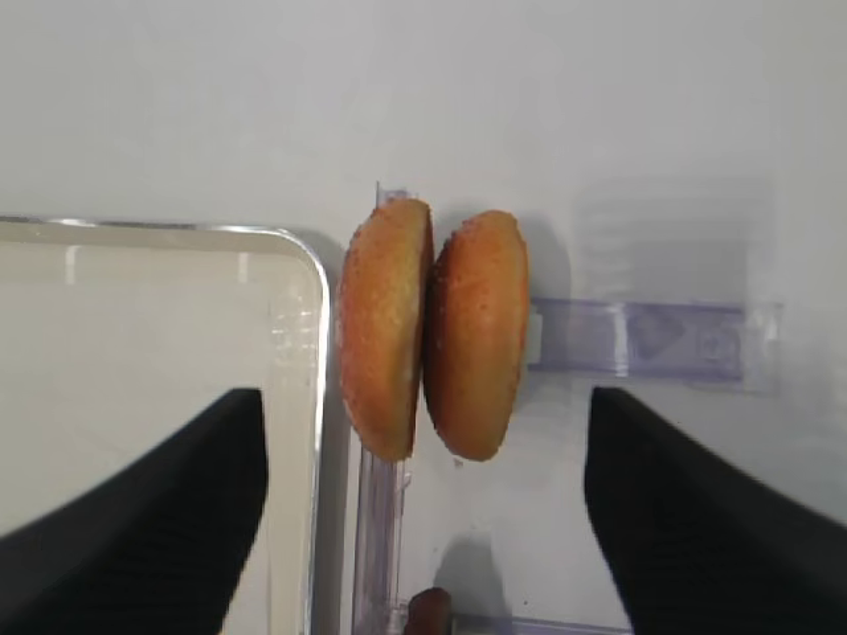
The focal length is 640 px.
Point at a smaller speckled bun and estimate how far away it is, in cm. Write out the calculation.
Location: (478, 298)
Opposite edges: (465, 458), (484, 211)
Span in the image = √((484 − 465)² + (458 − 211)²) = 248 px
Real span ≈ 8.8 cm
Distance = focal length × real span ÷ span in the image = 640 × 8.8 ÷ 248 = 22.7 cm
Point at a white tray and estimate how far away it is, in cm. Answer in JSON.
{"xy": [134, 323], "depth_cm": 31.7}
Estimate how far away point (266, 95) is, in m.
0.31
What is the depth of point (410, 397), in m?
0.20
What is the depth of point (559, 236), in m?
0.30
